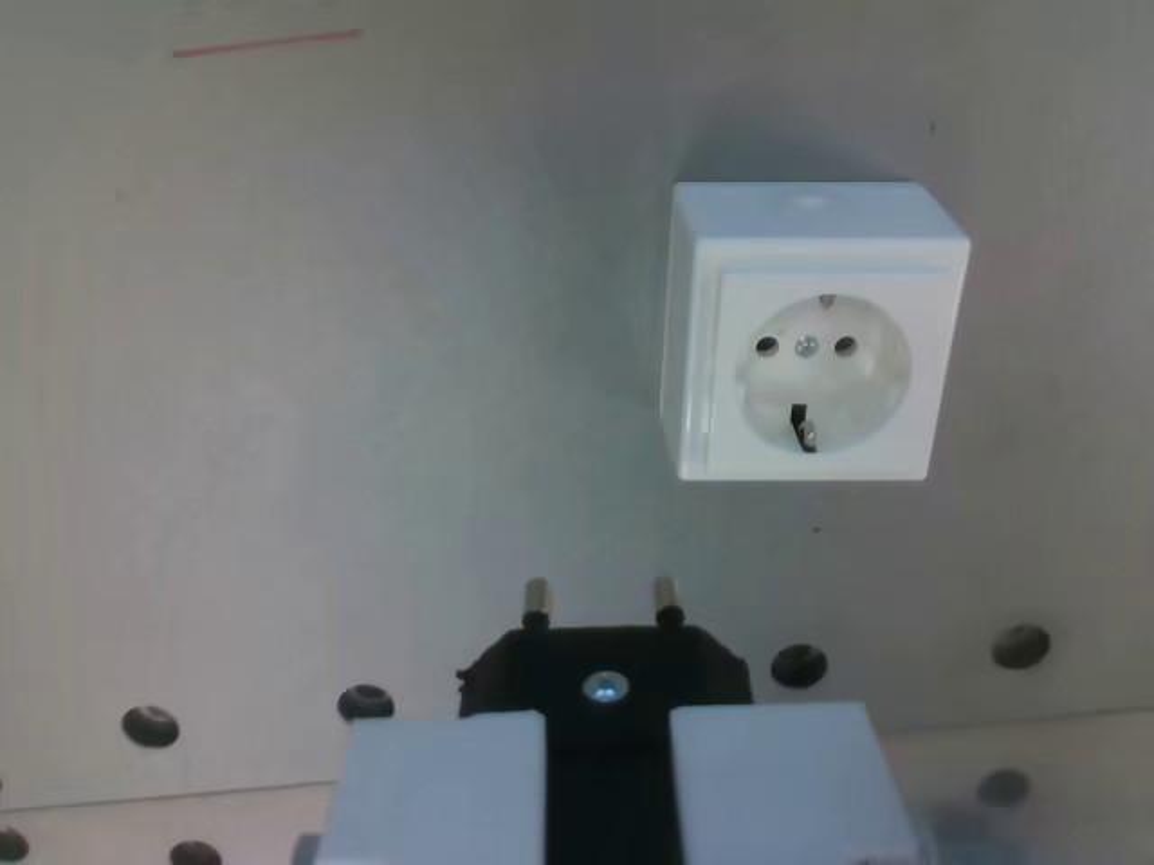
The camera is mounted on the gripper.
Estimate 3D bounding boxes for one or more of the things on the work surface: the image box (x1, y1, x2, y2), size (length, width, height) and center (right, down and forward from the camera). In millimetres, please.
1. white power socket: [660, 182, 970, 479]; [62, 61, 53]; [53, -28, 271] mm

